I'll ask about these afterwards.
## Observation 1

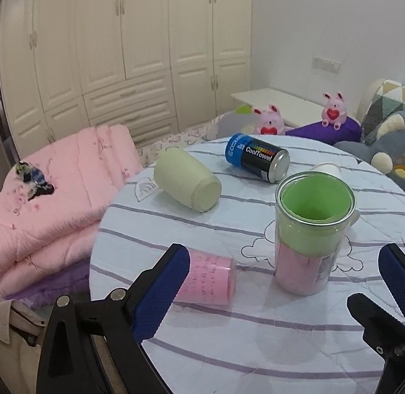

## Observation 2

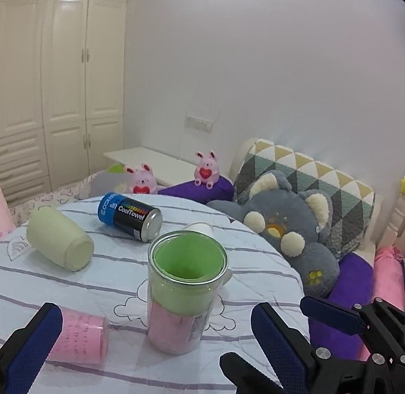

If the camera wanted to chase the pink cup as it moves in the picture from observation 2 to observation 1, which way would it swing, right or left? right
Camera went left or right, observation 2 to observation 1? left
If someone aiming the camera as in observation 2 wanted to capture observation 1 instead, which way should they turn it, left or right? left
